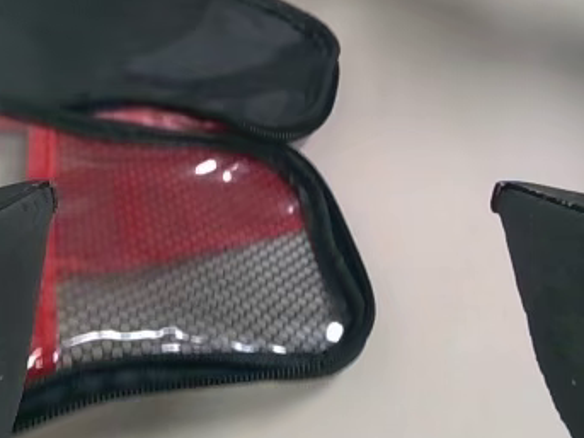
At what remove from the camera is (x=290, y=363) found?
223mm

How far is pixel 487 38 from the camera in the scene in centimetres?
38.9

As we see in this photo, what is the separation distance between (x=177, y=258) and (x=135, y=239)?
0.018m

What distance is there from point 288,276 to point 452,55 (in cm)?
18.9

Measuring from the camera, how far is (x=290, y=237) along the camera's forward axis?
0.268 metres

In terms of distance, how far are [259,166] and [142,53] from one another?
0.097 meters

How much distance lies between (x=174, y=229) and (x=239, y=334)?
52mm

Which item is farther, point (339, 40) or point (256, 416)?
point (339, 40)

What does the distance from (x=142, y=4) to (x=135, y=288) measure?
0.624 feet

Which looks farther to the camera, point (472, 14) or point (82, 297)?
point (472, 14)

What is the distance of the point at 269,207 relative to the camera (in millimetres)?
275

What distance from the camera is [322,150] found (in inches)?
12.34

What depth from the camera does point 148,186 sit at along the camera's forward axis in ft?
0.866

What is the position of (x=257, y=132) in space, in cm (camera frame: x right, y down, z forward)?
(-1.5, -3.7, 28.7)

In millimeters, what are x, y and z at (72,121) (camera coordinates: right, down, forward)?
(-92, -40, 269)

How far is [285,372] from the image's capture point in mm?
222

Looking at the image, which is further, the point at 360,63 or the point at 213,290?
the point at 360,63

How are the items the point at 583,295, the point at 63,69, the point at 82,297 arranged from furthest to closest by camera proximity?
the point at 63,69 → the point at 82,297 → the point at 583,295

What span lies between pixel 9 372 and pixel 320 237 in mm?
190

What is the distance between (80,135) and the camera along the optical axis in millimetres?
269

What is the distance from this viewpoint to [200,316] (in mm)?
228

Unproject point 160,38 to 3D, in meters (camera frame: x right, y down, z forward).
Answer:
(-0.068, -0.094, 0.337)

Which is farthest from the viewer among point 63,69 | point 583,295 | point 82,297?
point 63,69
